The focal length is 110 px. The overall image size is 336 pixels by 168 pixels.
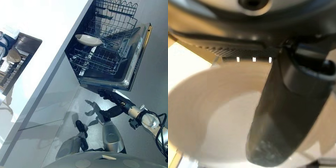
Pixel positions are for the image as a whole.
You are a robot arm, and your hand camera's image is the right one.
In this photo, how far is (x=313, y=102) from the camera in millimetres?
50

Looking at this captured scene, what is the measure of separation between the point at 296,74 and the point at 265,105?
26mm

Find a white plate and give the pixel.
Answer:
(209, 126)

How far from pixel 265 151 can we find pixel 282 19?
0.270ft

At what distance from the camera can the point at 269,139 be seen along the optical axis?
0.222ft

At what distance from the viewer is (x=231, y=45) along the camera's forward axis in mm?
66

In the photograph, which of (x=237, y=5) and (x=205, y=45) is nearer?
(x=237, y=5)

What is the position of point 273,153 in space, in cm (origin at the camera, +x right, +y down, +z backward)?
(1.5, 4.9, -7.3)

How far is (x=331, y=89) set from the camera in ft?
0.154

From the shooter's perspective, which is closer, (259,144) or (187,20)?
(187,20)

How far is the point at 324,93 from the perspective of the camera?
1.87 inches

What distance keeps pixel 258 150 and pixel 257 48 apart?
72mm

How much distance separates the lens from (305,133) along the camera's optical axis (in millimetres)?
59

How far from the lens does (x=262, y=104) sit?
0.064 m

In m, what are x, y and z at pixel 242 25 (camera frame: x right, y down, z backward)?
(-0.004, -0.028, -0.052)

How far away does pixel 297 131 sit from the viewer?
0.195 ft
